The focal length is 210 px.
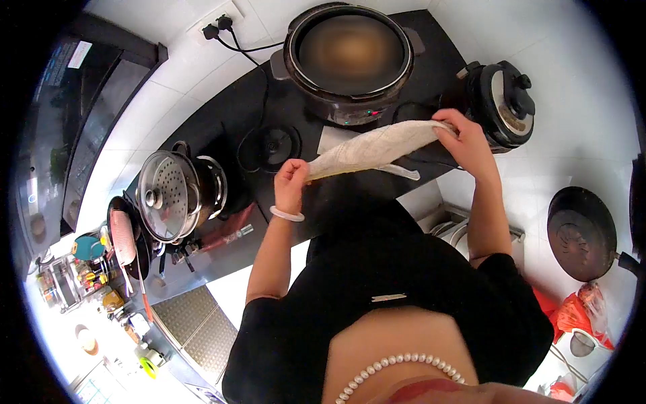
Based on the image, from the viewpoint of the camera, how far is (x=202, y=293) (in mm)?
1255

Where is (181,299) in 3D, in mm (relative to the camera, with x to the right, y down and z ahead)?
(-1005, 634, 1018)

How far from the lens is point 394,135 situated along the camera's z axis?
0.34 m

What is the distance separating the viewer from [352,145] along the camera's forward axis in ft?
1.22

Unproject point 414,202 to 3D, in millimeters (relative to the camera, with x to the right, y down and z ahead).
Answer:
(488, -14, 1122)

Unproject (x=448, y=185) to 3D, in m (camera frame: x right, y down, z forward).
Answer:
(0.783, -0.129, 1.201)

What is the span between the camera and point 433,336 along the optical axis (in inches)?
5.58

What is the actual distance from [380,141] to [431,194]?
963 mm

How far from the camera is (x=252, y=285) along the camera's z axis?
359 millimetres

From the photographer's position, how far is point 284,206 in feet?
1.26

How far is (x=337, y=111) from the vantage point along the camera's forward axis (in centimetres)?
38.2

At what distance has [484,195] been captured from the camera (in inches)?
9.89

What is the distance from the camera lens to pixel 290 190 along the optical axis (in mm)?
375
